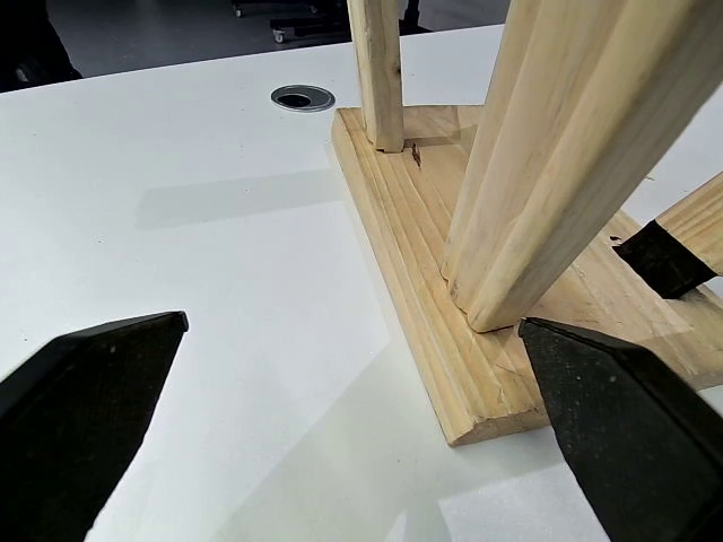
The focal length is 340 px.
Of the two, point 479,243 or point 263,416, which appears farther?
point 263,416

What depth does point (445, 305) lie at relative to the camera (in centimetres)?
13.7

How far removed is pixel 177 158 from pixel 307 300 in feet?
0.520

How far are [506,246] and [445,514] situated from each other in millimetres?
92

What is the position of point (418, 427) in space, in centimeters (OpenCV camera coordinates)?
(2.2, 5.2, 13.5)

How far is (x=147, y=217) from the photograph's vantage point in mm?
200

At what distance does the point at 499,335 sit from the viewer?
0.425 feet

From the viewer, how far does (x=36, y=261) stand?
17.4cm

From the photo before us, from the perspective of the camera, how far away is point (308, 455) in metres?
0.125

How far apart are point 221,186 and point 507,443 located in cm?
21.6

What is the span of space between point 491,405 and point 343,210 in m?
0.149

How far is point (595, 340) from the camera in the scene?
0.227 ft

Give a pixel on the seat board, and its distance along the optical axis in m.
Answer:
[452,373], 0.120 m

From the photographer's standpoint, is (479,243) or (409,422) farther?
(409,422)

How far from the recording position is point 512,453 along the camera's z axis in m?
0.131

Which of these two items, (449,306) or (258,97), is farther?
(258,97)

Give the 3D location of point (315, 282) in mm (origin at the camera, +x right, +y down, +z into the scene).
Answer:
(-24, -7, 177)

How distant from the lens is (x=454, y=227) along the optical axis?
0.125 m
